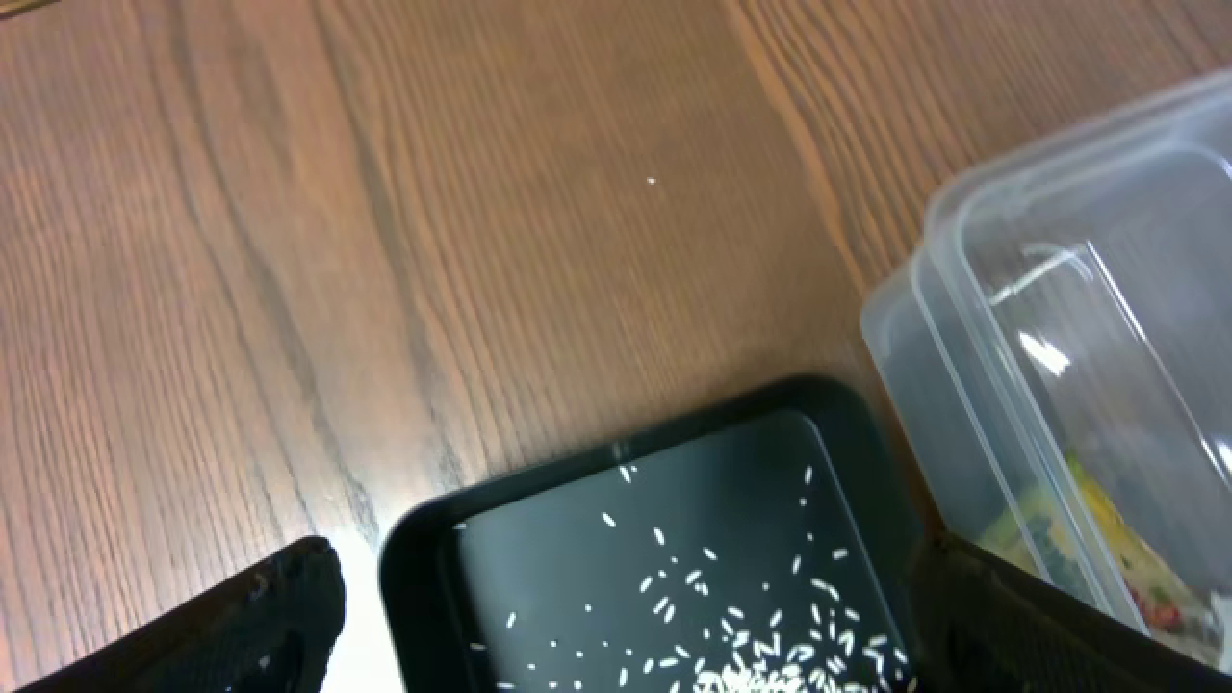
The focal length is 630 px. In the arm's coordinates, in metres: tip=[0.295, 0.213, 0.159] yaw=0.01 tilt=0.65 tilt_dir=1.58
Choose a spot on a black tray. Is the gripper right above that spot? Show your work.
Black tray: at (520, 607)
Going straight down, the gripper lands at: (614, 509)
Offset right in the image ≈ -0.037 m
Offset up in the image ≈ -0.040 m
Image right, in the arm's axes = (cos(yaw), sin(yaw)) = (cos(0.01), sin(0.01)) = (1.000, 0.010)
Image up, in the arm's axes = (-sin(yaw), cos(yaw)) = (-0.010, 1.000)
Move = offset right × image right + offset up × image up = -0.037 × (1.000, 0.010) + (-0.040) × (-0.010, 1.000) = (-0.037, -0.040) m
Goal = tip + move = (0.295, 0.213) + (-0.037, -0.040) = (0.258, 0.173) m
Distance to move = √((-0.037)² + (-0.040)²) = 0.054 m
Lined up (within 0.02 m)? 0.054 ≥ 0.02, so no
